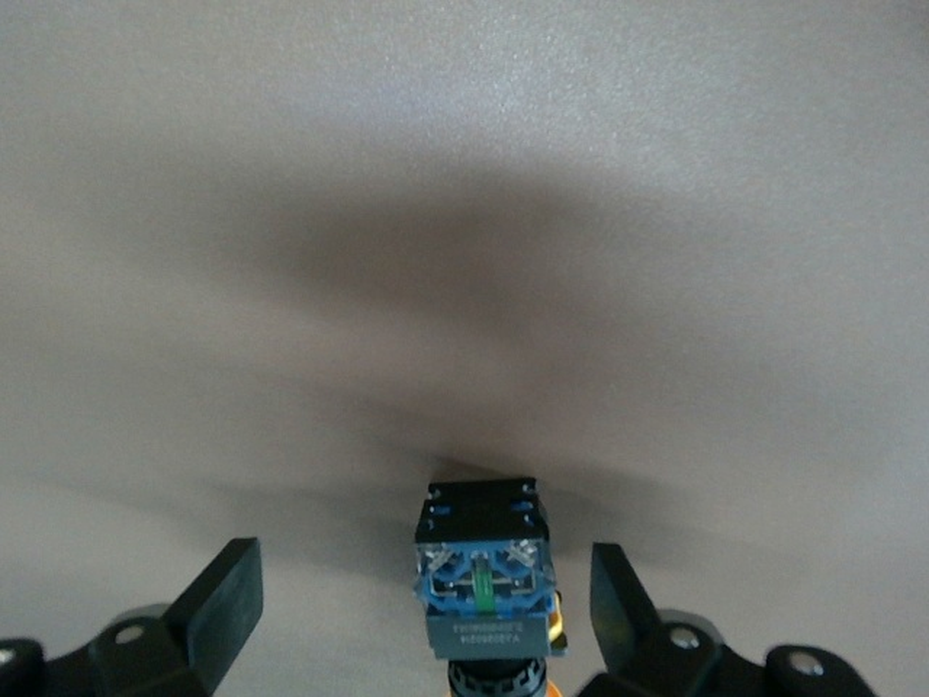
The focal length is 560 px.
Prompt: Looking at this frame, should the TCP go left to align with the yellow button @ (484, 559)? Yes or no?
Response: no

